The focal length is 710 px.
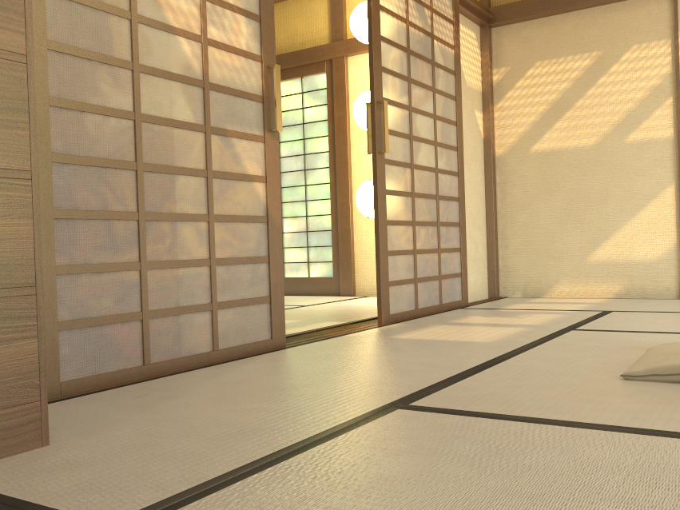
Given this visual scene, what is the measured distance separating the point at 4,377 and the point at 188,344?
3.91ft

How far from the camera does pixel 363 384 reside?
231 centimetres

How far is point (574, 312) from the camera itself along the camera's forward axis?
437 cm

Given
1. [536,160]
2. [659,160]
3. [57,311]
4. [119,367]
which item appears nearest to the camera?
[57,311]

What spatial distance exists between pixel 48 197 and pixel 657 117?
4.52m

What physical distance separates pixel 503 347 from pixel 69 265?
1.78m

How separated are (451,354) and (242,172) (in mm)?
1174

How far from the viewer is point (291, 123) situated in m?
6.98

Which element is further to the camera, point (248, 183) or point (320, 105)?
point (320, 105)

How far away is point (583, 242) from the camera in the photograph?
5.55m

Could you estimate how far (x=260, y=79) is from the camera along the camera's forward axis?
3183 mm

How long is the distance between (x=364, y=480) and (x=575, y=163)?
4727 mm

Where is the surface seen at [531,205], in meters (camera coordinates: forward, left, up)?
(5.76, -1.55, 0.40)

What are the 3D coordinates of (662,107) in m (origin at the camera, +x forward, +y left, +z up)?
(5.24, -2.36, 1.08)

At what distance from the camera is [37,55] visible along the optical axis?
2.21 m

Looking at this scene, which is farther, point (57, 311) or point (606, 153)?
point (606, 153)

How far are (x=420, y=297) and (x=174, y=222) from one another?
7.22 feet

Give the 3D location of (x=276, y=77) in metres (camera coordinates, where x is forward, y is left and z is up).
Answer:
(3.19, 0.29, 0.80)

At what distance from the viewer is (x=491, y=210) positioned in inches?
230

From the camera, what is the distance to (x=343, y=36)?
656 centimetres

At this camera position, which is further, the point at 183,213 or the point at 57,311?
the point at 183,213

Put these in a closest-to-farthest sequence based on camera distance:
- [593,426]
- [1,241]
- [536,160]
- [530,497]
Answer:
[530,497], [1,241], [593,426], [536,160]

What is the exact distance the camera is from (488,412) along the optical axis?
1863 mm
